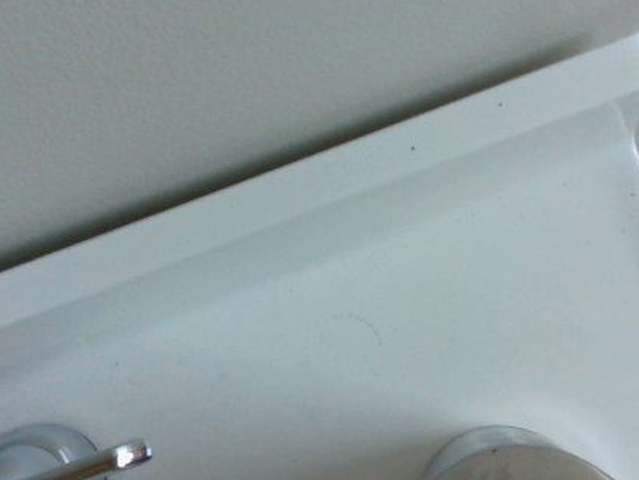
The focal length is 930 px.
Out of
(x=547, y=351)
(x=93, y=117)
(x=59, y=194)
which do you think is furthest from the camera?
(x=547, y=351)

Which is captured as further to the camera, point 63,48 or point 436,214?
point 436,214

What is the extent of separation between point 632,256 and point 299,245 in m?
0.124

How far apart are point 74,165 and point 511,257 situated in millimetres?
166

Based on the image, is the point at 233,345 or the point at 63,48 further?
the point at 233,345

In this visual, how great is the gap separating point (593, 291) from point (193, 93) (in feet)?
0.578

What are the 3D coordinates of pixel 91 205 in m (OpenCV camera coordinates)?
(-0.072, -0.011, 0.299)

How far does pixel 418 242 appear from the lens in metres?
0.354

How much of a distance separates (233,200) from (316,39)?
77 mm

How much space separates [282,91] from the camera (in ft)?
0.869

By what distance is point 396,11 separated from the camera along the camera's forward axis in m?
0.241

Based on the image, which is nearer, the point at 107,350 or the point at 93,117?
the point at 93,117

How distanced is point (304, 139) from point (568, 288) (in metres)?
0.118

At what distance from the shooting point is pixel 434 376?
346 mm

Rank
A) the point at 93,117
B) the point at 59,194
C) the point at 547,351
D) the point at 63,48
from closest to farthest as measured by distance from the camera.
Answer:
the point at 63,48
the point at 93,117
the point at 59,194
the point at 547,351

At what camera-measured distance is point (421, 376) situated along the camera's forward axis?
1.137ft

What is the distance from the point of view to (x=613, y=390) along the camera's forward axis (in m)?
0.339

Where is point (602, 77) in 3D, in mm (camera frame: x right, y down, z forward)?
(91, -52, 299)

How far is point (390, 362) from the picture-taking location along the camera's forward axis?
34.8cm

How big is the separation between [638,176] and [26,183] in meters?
0.218

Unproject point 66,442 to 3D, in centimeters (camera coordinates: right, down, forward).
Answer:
(-9.3, 7.5, 34.7)

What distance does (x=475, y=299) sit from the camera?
1.144 ft

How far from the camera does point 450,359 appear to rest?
34.6cm
